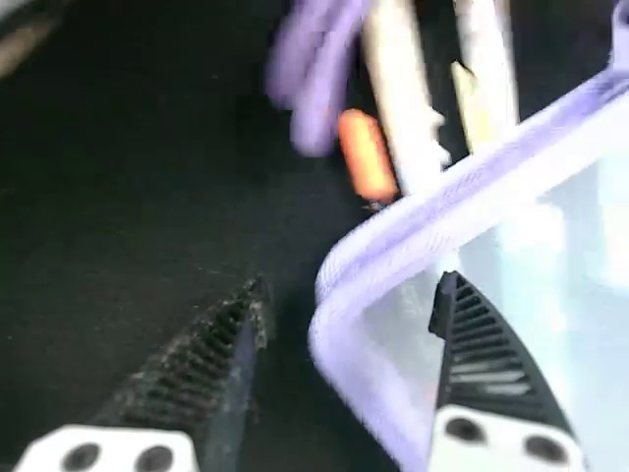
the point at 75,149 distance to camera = 137 millimetres.
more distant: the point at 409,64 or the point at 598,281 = The point at 598,281.
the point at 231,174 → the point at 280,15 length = 51 millimetres.
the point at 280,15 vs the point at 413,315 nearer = The point at 280,15.
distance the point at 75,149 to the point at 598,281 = 191 millimetres.
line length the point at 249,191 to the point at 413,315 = 72 millimetres.
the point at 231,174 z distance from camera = 146 millimetres.
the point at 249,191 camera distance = 148 millimetres.
